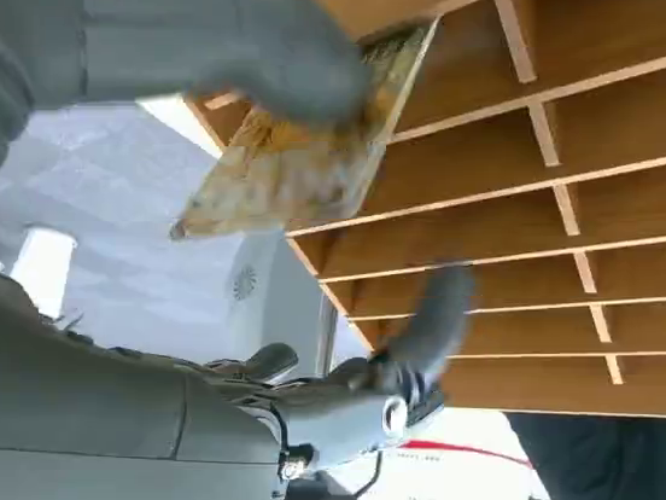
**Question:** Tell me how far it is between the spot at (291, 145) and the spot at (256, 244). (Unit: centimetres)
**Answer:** around 136.6 centimetres

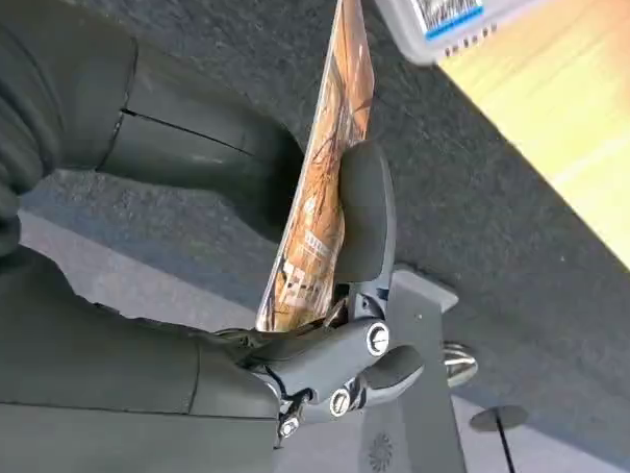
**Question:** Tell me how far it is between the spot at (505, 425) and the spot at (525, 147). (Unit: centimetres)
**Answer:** around 242.4 centimetres

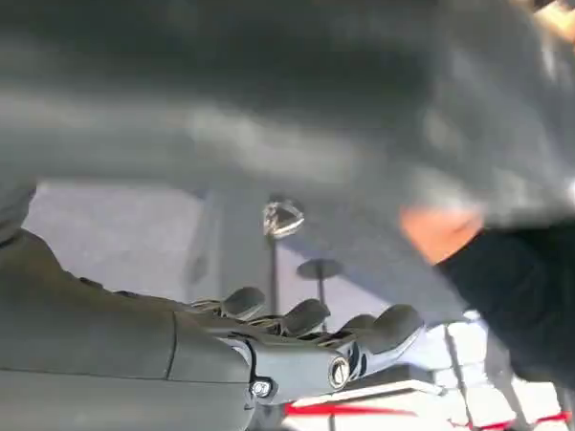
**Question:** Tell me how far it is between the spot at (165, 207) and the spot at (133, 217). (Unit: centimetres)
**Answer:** around 20.1 centimetres

